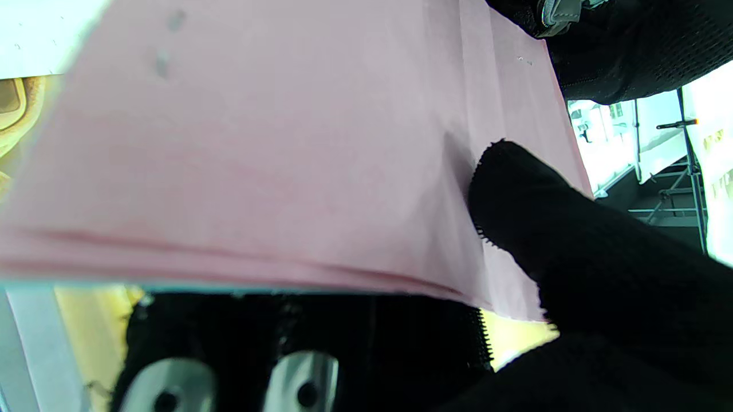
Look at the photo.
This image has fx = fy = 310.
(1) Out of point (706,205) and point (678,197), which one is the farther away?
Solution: Point (678,197).
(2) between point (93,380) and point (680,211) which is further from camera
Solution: Point (680,211).
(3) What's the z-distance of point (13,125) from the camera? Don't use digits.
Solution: Thirty-four centimetres.
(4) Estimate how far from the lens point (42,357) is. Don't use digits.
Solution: Thirty-two centimetres.
